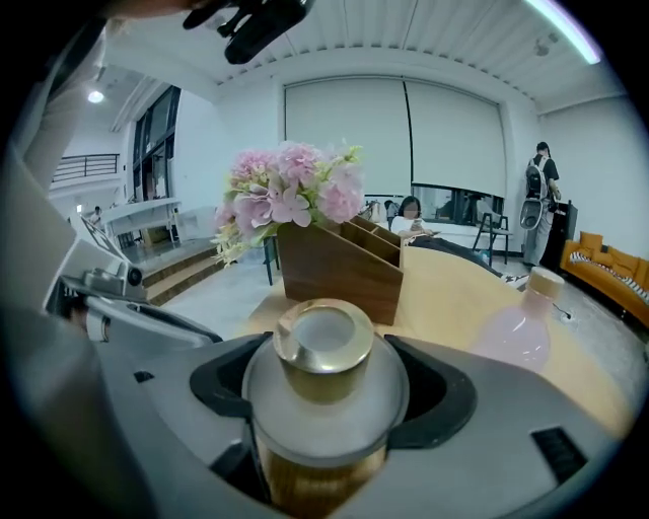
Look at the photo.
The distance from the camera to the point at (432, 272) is 311 mm.
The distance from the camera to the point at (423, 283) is 270 mm.
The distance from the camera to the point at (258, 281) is 1289 mm.
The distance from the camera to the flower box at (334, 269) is 179 mm.
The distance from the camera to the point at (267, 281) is 1293 mm.
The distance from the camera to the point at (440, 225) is 1874 mm.
